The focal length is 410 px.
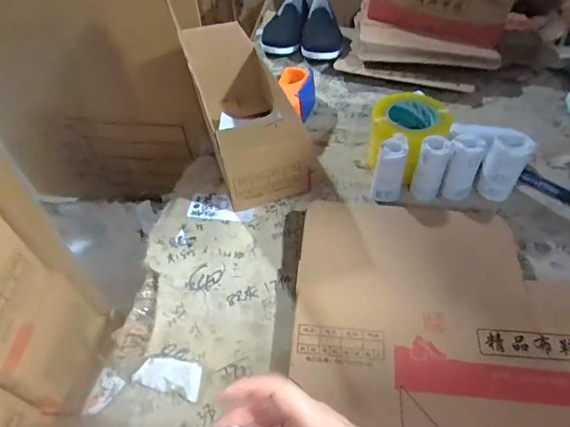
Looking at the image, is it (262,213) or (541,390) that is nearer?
(541,390)

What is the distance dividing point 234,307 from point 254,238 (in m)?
0.12

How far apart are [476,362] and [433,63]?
2.443ft

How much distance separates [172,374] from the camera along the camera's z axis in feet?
1.58

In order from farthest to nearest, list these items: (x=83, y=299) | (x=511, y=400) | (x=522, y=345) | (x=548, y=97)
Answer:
(x=548, y=97) > (x=83, y=299) > (x=522, y=345) > (x=511, y=400)

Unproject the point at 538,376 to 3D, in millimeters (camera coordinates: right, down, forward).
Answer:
(297, 191, 446)

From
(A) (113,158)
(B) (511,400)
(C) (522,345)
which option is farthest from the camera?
(A) (113,158)

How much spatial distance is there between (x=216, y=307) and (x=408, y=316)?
0.25 m

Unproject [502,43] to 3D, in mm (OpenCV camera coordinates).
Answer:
(515, -400, 965)

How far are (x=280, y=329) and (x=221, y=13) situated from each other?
4.882ft

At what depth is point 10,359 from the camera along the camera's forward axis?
44.5cm

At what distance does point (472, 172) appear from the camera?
630 mm

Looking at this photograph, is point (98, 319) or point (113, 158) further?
point (113, 158)

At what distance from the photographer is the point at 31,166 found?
44.38 inches

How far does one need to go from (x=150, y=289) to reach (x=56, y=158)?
701 millimetres

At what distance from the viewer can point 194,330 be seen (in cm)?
51.8

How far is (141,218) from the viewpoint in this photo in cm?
103.9

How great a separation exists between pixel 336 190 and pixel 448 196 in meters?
0.19

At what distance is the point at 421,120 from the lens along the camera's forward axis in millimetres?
703

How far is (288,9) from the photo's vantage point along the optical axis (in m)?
1.07

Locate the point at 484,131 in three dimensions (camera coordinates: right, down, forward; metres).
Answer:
(0.317, -0.130, 0.642)

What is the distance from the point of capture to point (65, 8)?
2.819 ft

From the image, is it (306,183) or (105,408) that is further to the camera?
(306,183)
